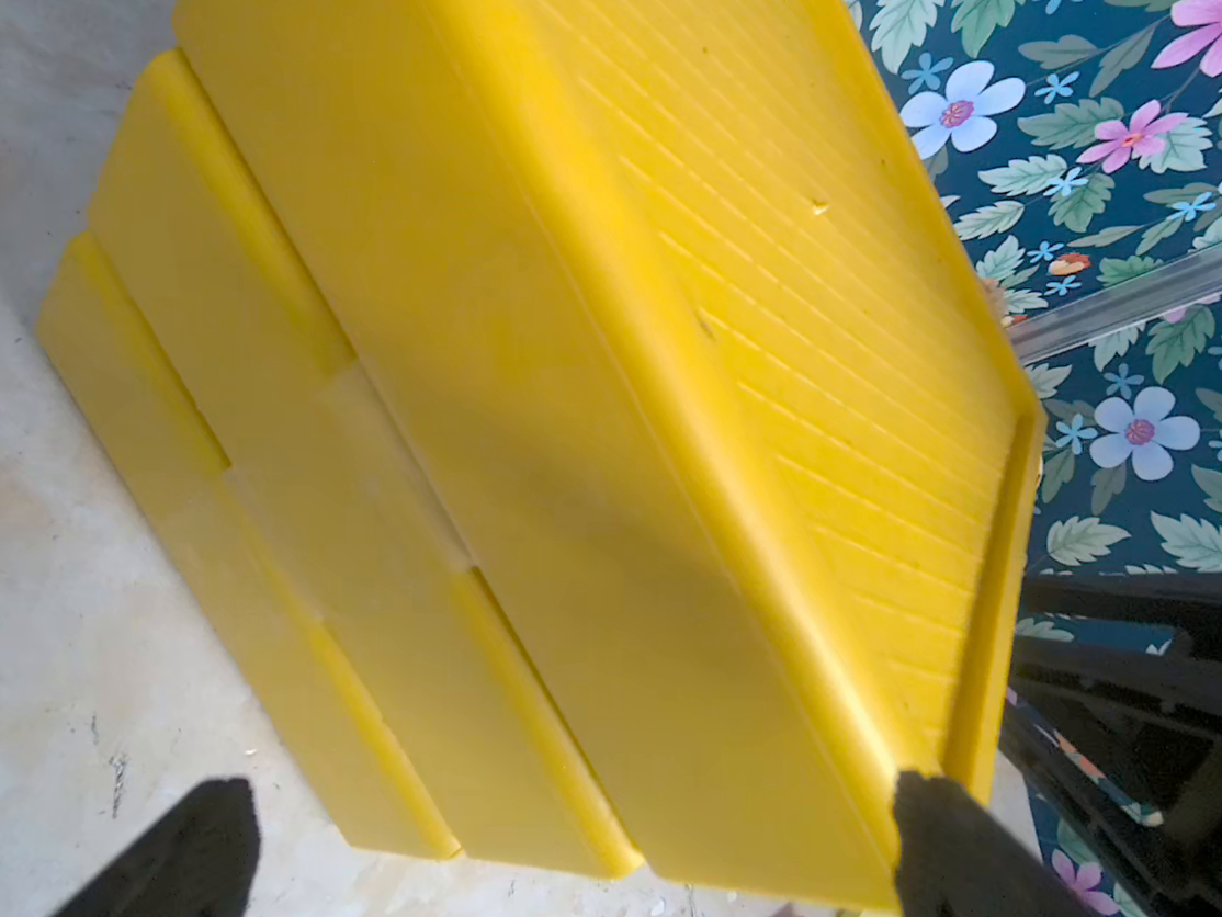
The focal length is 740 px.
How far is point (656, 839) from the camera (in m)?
0.154
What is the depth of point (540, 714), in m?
0.162
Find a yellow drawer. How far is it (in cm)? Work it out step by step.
Position in the image: (92, 331)
Endpoints: (56, 273), (407, 853)
Span in the image = sqrt((407 - 56)**2 + (853 - 273)**2) = 678 px
Actual span ~ 19.5 cm
Distance = focal length * actual span / span in the image = 740 * 19.5 / 678 = 21.3 cm
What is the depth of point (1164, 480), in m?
0.725
